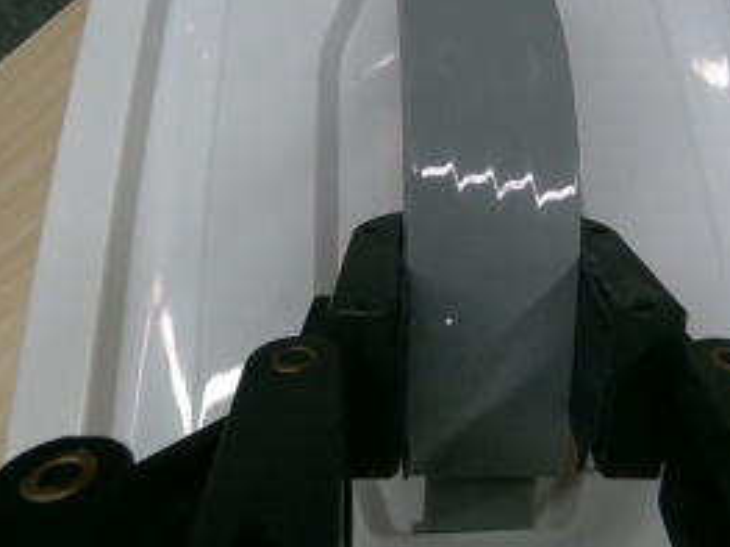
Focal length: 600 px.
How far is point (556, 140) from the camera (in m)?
0.09
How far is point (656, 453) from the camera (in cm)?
7.9
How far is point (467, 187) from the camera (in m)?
0.09
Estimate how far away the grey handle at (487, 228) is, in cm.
8.9
